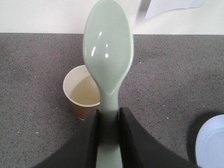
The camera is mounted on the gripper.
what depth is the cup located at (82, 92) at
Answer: 40.2cm.
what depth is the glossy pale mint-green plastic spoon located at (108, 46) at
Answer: 12.4cm.
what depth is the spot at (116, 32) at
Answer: 12.6cm.
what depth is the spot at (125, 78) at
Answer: 48.2cm.
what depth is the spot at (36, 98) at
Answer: 42.4cm.
